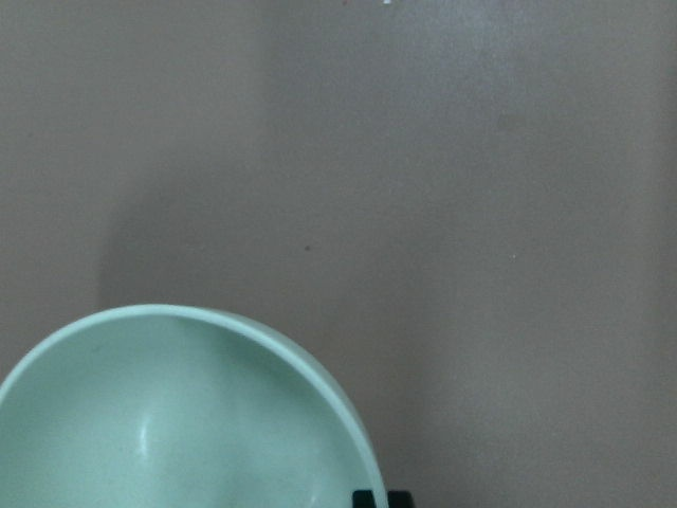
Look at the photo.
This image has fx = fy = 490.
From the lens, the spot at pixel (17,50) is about 24.9 centimeters away.
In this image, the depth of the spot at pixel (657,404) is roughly 22.4 centimeters.
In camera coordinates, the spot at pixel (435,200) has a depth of 23.1 centimeters.
